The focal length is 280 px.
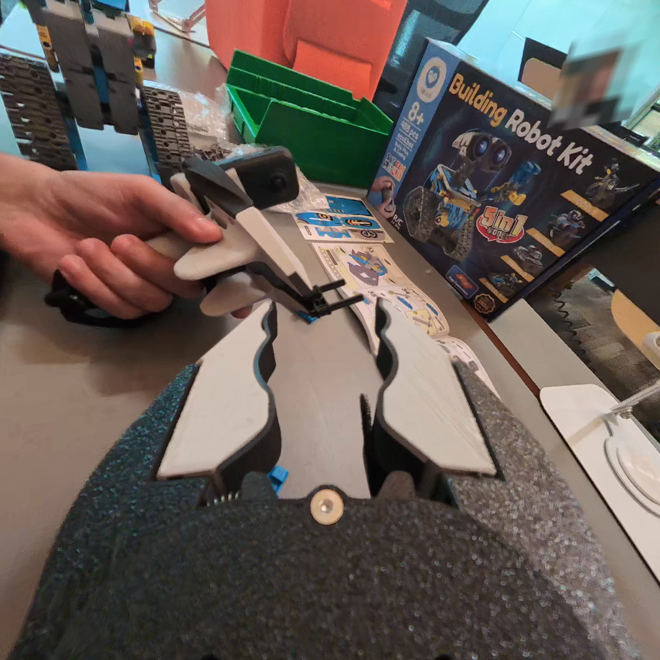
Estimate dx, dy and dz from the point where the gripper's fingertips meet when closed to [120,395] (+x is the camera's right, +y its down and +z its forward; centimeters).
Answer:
(-14.5, 6.1, 4.1)

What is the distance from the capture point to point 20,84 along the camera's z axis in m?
0.251

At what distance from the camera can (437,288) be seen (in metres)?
0.428

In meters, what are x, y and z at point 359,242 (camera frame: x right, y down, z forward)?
(0.047, -0.138, 0.434)

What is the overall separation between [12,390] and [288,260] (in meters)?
0.194

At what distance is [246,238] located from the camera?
0.161 m

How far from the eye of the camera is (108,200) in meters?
0.174

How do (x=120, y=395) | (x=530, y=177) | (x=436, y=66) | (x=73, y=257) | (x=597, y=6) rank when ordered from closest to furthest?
(x=73, y=257) < (x=120, y=395) < (x=530, y=177) < (x=436, y=66) < (x=597, y=6)

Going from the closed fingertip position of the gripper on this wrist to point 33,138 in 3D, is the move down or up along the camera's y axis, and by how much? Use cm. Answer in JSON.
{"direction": "up", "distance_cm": 16.7}

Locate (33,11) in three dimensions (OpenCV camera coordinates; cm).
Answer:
(-21.6, -23.2, 20.2)

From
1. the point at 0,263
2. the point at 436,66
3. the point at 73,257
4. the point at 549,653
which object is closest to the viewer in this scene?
the point at 549,653

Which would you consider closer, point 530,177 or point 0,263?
point 0,263

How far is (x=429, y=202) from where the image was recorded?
1.418ft

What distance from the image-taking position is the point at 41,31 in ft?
0.758

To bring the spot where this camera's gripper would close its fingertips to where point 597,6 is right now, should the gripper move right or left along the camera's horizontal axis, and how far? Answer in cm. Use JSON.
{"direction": "right", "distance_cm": 266.9}

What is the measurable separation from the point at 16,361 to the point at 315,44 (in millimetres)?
669

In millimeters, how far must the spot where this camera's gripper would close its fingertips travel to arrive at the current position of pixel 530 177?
330

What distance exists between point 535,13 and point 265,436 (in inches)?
205.97

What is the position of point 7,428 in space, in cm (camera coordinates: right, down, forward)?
(-19.0, 5.8, 16.3)

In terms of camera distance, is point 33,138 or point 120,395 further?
point 33,138

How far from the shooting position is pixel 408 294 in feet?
1.216

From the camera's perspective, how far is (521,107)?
12.07 inches

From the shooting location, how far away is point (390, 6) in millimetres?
531

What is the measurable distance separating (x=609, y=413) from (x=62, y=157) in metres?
0.702

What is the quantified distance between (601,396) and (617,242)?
231 millimetres

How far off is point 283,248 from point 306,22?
1.936 feet

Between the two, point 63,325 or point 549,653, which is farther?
point 63,325
